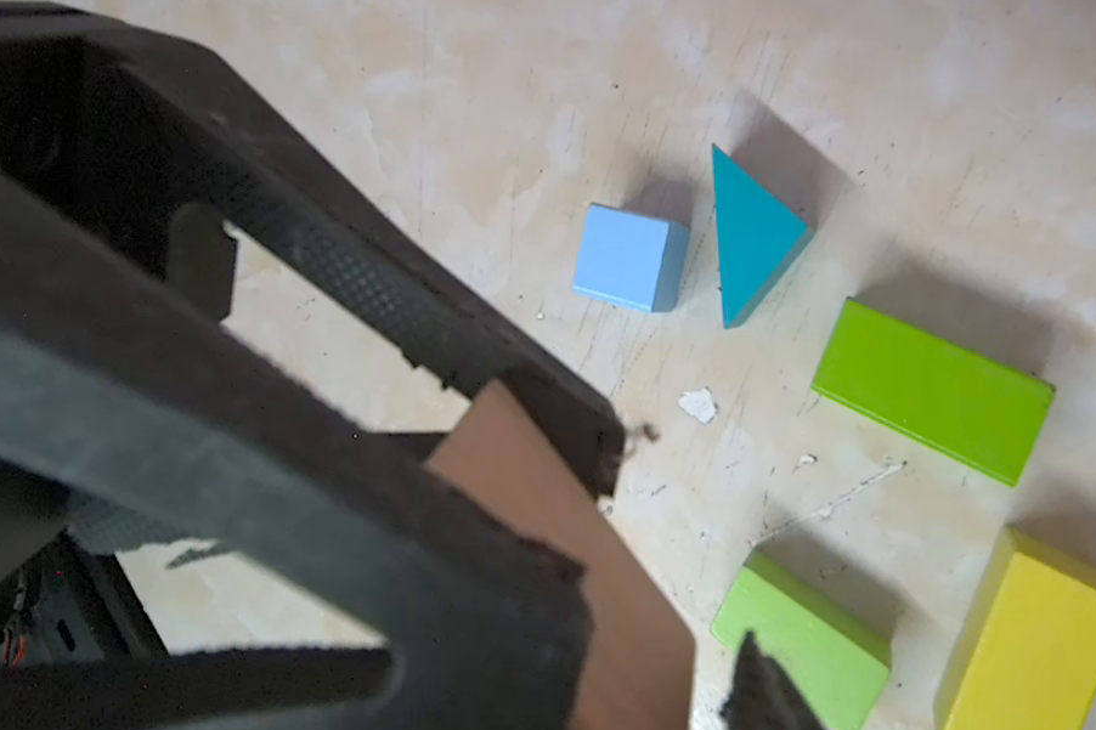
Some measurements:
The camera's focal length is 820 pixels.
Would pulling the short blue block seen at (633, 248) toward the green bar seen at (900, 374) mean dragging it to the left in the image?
no

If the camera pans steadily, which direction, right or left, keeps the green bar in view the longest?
right

